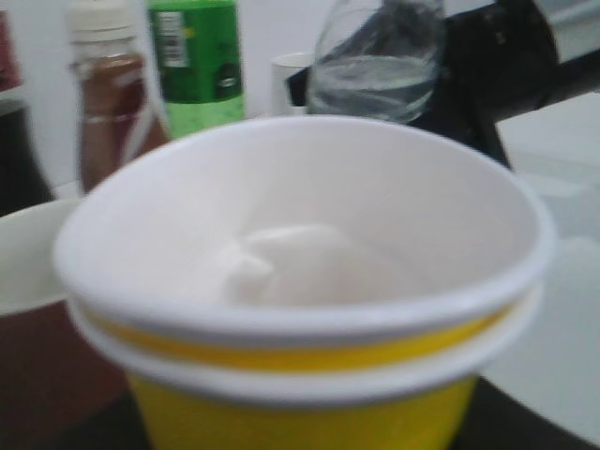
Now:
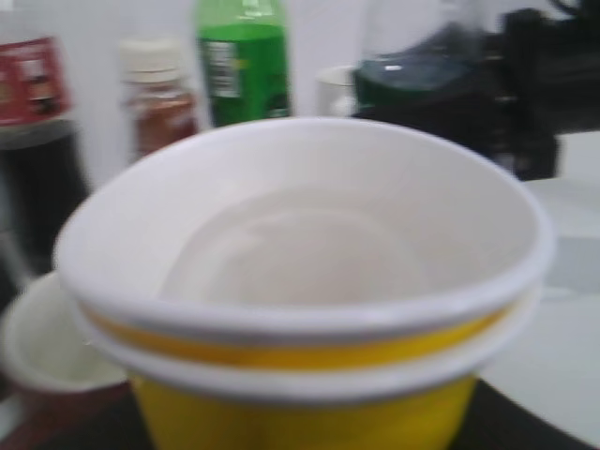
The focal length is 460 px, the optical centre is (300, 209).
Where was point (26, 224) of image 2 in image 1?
out of view
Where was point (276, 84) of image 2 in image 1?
[225, 54]
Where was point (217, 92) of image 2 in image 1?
[168, 62]
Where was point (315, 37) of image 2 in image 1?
[269, 26]
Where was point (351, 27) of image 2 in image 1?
[303, 17]
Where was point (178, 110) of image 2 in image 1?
[125, 69]
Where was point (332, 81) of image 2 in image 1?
[285, 64]
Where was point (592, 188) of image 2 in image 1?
[533, 156]
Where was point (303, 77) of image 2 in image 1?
[259, 65]
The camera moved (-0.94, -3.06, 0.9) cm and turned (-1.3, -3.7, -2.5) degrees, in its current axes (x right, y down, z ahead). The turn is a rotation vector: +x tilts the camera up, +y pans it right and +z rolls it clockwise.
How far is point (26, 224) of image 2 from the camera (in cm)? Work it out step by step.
Same point in image 1: out of view, so can't triangulate
Depth by eye ~ 29.8 cm
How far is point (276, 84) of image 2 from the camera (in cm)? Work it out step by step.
Same point in image 1: (225, 54)
Lens distortion: small
Without the rotation = (225, 54) rotated by (1.3, 3.7, 2.5) degrees = (262, 41)
Disparity in y = 41 - 84 = -43 px
Pixels from centre = 41 - 209 = -168 px
Depth = (focal length * move down - pixels from centre * move ahead) / disparity = (460 * (-3.06) - (-168) * 0.9) / (-43) = (-1407.6 - (-151.2)) / (-43) = -1256.4 / (-43) = 29.2 cm
